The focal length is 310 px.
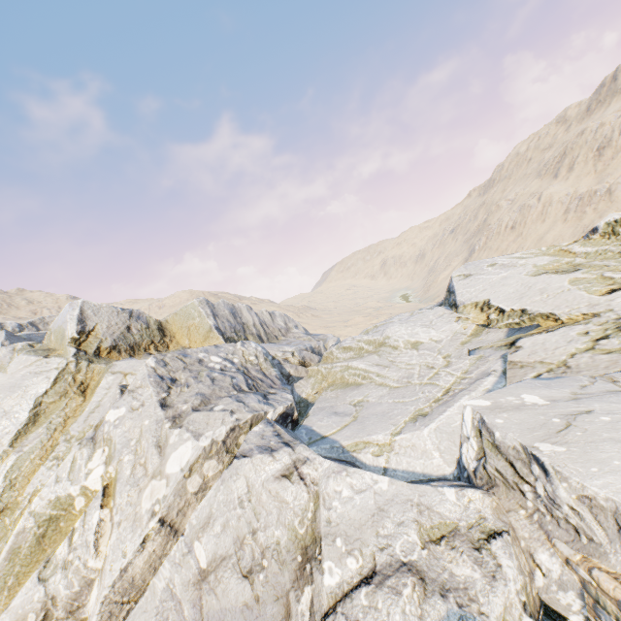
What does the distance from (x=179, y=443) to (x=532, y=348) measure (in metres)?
9.40

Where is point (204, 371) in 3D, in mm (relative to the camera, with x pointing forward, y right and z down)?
(11062, -3785, 2161)

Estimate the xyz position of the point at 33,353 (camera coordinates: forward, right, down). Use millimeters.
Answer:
(15648, -13961, 2176)

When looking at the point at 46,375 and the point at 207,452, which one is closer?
the point at 207,452

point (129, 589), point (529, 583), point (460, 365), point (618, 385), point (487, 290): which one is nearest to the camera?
point (529, 583)

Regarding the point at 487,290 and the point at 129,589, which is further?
the point at 487,290

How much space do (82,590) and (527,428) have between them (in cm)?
905

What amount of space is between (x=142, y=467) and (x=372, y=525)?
569 cm

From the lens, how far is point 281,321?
1125 inches

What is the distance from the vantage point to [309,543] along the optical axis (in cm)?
496

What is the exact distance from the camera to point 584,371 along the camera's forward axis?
23.1ft

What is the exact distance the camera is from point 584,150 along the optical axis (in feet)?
208

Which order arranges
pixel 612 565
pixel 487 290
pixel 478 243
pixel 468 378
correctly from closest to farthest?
pixel 612 565
pixel 468 378
pixel 487 290
pixel 478 243

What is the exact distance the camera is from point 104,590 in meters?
5.74

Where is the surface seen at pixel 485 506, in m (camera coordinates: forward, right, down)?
(4.47, 2.52, 2.83)

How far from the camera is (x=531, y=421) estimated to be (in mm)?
4609

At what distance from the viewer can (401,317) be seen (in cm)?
1552

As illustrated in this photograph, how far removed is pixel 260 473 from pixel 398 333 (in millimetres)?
8681

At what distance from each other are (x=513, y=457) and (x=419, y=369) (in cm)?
604

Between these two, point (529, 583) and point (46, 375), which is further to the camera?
point (46, 375)

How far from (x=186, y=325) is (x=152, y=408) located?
463 inches

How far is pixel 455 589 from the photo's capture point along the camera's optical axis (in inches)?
152

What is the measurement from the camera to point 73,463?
8117 millimetres
